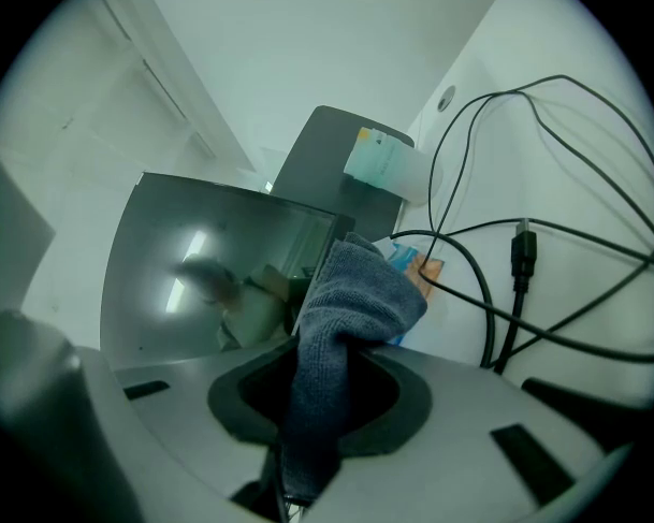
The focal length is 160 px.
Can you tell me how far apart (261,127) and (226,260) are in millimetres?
2067

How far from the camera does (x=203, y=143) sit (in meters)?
2.114

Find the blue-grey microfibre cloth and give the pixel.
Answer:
(348, 307)

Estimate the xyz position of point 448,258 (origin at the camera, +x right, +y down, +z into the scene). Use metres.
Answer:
(0.126, -0.003, 0.147)

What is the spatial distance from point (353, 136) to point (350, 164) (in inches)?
5.53

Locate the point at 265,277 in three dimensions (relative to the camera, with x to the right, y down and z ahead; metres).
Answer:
(-0.051, 0.014, 0.131)

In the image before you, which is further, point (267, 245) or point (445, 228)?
point (445, 228)

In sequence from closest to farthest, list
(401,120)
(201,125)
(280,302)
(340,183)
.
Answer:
(280,302)
(340,183)
(401,120)
(201,125)

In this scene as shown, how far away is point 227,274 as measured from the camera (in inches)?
5.25

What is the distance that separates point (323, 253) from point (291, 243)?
2.8 cm

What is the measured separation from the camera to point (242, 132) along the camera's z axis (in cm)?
155.6

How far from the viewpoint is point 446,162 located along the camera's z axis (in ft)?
0.607

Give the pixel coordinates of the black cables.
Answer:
(495,266)

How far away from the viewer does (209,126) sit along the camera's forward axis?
1721 mm

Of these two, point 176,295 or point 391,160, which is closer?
point 176,295

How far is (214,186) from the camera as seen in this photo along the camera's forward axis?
0.140m

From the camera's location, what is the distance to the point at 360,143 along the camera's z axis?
186 millimetres

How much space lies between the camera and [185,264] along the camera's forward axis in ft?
0.443

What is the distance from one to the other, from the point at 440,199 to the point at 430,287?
12.6 cm
